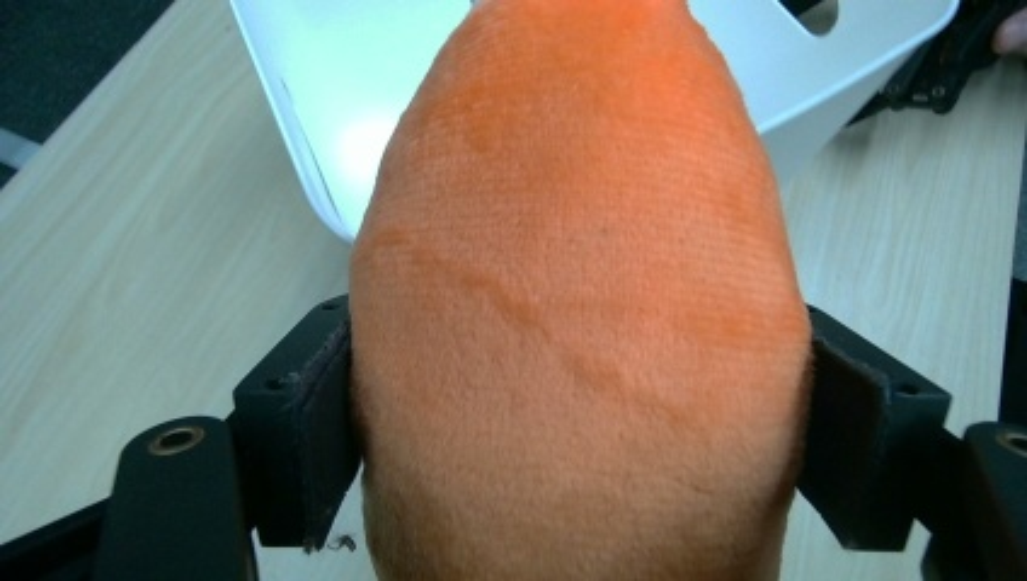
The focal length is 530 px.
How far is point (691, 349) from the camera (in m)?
0.065
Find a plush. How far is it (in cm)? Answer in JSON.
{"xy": [582, 315], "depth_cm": 6.4}
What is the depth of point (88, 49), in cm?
118.4
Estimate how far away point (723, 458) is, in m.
0.065
